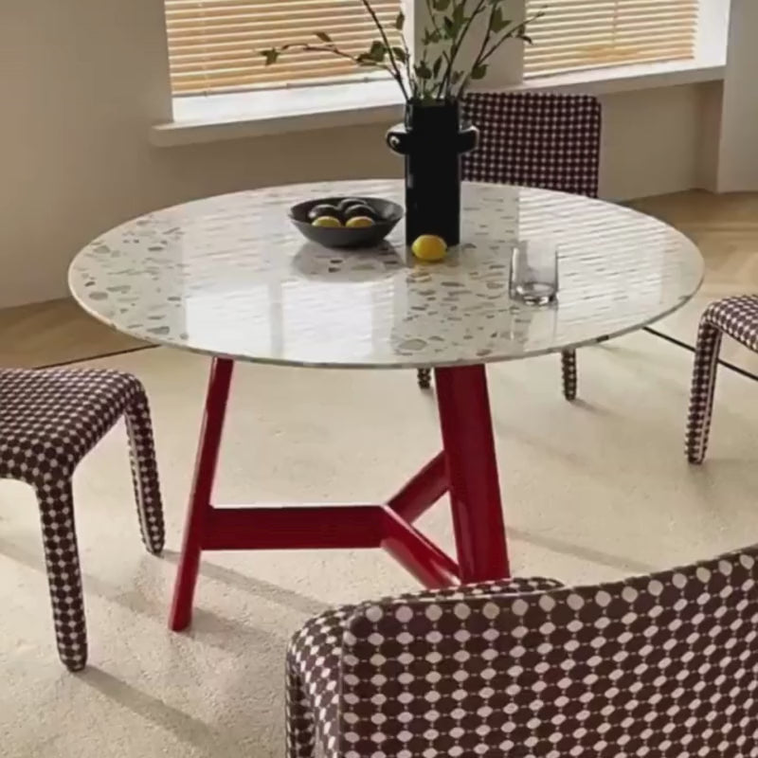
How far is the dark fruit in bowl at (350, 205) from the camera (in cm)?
238.3
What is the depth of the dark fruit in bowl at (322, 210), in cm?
233.2
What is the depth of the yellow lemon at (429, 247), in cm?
222.5
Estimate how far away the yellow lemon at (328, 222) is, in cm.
227.7
